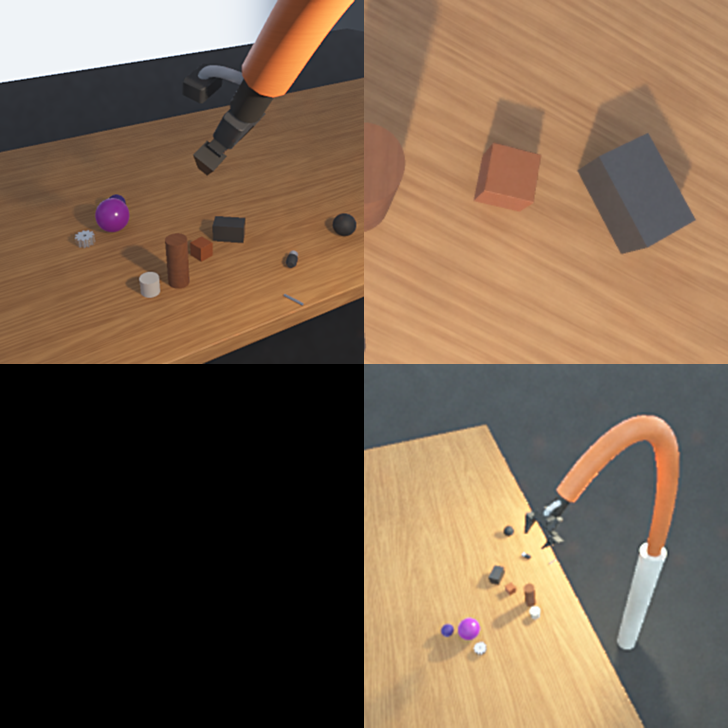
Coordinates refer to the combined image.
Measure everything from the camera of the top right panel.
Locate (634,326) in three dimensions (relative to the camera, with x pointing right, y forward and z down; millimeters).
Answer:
(52, 364, 85)

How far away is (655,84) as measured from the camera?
0.409m

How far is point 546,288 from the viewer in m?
0.352

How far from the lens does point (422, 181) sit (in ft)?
1.120

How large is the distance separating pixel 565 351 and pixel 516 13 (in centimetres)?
21.2

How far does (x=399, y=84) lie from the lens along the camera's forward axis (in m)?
0.350

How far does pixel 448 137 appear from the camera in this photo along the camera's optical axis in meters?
0.352

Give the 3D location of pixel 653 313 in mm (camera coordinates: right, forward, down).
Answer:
(65, 370, 79)

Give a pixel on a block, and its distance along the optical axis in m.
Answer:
(507, 177), 0.329 m

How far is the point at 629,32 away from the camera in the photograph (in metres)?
0.412

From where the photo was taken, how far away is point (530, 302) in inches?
13.64

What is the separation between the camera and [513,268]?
1.141 feet
